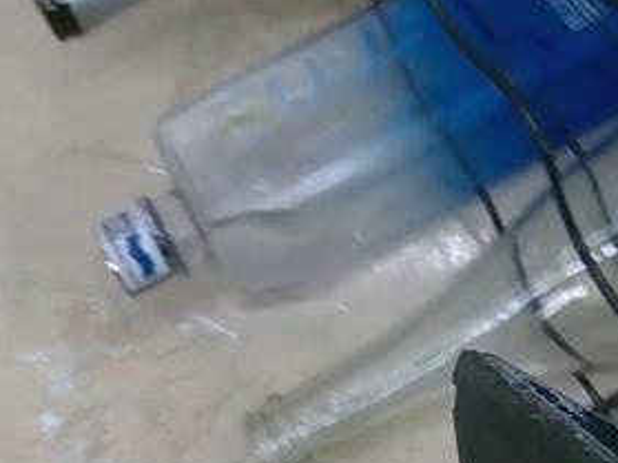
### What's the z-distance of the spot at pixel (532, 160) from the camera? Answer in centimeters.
36.6 cm

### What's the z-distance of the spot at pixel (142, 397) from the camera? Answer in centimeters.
38.6 cm

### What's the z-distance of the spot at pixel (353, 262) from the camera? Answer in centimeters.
39.3 cm

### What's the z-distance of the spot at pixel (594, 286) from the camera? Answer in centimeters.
32.3 cm

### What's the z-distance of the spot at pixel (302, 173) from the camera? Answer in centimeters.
32.0 cm

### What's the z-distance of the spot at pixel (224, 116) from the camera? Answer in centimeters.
32.6 cm

